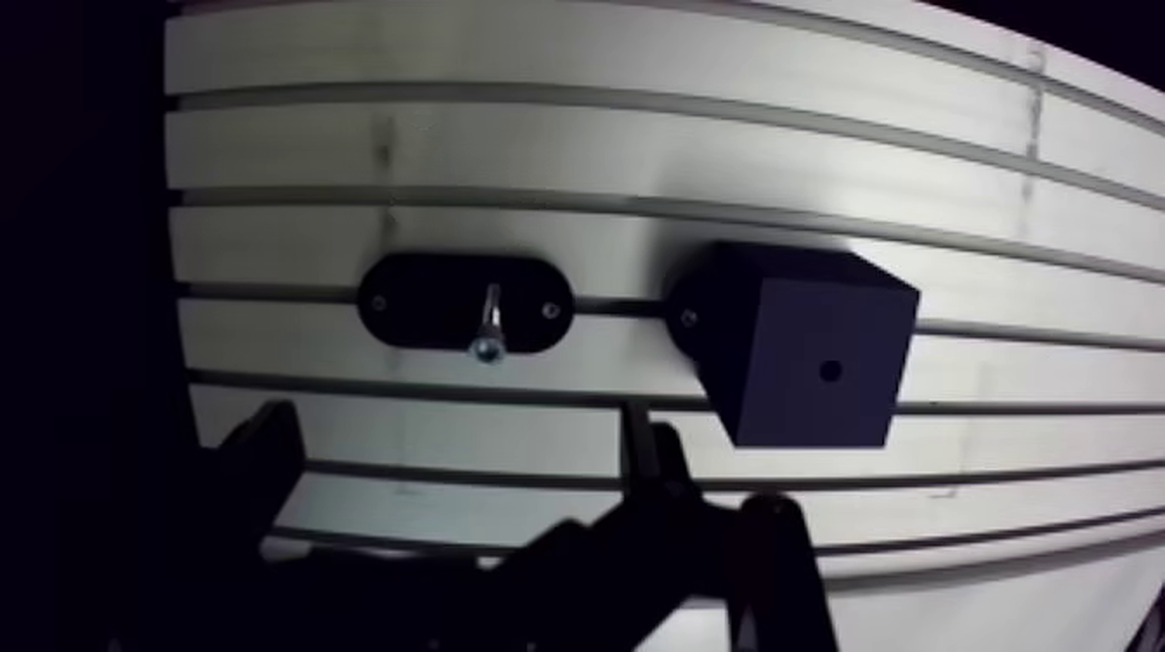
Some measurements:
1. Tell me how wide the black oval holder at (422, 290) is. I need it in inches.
1.8 inches.
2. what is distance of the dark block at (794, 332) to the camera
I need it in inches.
10.1 inches.
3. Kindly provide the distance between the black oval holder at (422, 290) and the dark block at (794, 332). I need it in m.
0.168 metres.
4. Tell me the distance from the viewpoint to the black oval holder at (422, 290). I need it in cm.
30.6 centimetres.
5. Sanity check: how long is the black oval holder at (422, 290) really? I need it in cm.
10.4 centimetres.
